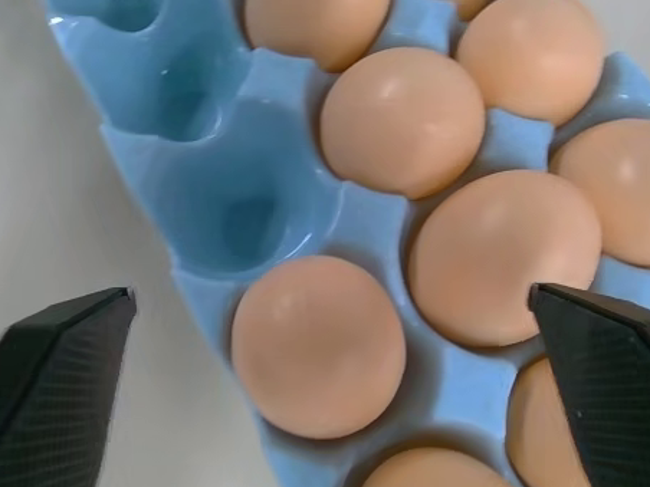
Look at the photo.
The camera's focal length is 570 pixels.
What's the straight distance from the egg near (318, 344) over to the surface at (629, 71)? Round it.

12 centimetres.

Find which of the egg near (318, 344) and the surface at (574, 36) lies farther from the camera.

The surface at (574, 36).

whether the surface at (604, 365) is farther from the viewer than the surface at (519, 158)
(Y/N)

N.

